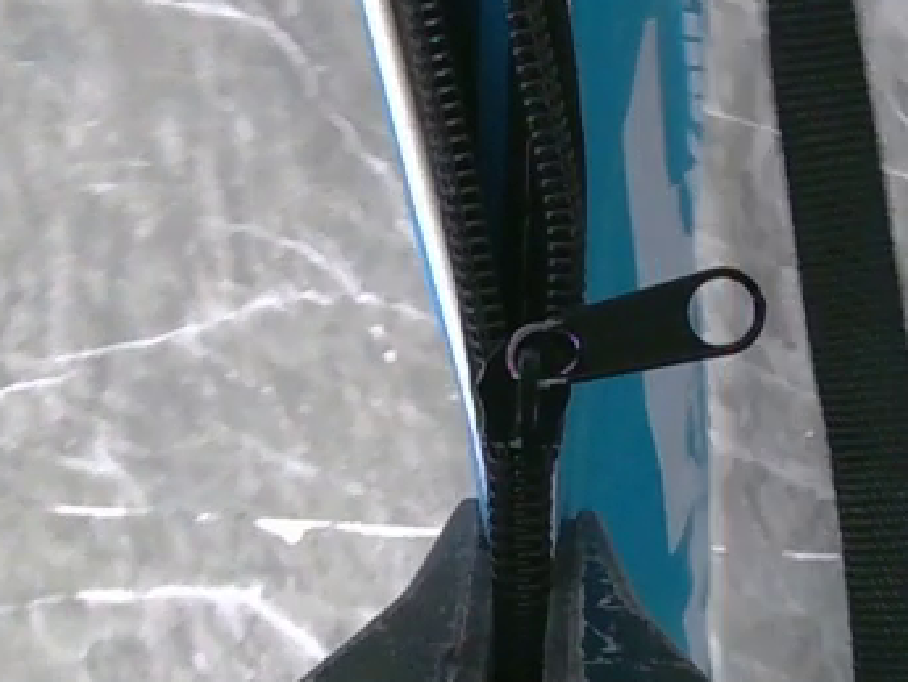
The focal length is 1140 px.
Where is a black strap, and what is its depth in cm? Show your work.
Pixel: (827, 132)
Edge pixels: (801, 264), (893, 252)
Size in pixels = √((893 - 801)² + (264 - 252)²) = 93 px
Actual size ≈ 2.9 cm
Depth = focal length × actual size / size in pixels = 1140 × 2.9 / 93 = 35.5 cm
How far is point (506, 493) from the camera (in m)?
0.12
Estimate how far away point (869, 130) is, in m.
0.35
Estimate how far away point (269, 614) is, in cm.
47.7
